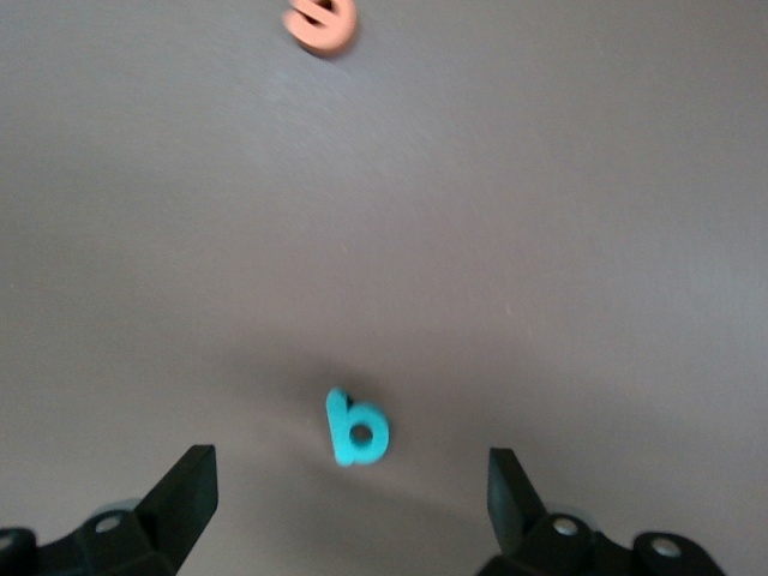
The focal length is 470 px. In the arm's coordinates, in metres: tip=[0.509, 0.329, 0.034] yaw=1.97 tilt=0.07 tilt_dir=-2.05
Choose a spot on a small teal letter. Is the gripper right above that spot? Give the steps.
Small teal letter: pixel (345, 414)
Going straight down, the gripper lands at: (364, 424)
Error right in the image ~ -0.008 m
Error up in the image ~ 0.004 m
Image right, in the arm's axes = (cos(yaw), sin(yaw)) = (cos(1.97), sin(1.97)) = (-0.389, 0.921)
Image up, in the arm's axes = (-sin(yaw), cos(yaw)) = (-0.921, -0.389)
Move = error right * image right + error up * image up = -0.008 * (-0.389, 0.921) + 0.004 * (-0.921, -0.389) = (-0.001, -0.009) m
Target = tip + move = (0.509, 0.329) + (-0.001, -0.009) = (0.508, 0.320) m
Length of the move = sqrt((-0.001)**2 + (-0.009)**2) = 0.009 m
Lined up (within 0.02 m)? 0.009 < 0.02, so yes
